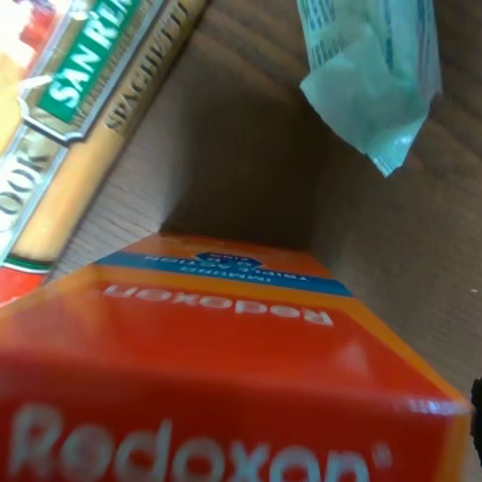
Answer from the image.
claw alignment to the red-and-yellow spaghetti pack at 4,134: 9.2 cm left, then 3.8 cm up
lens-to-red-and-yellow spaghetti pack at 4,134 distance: 15.5 cm
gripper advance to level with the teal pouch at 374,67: 6.9 cm
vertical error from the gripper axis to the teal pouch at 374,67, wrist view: 6.2 cm up
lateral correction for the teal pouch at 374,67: right
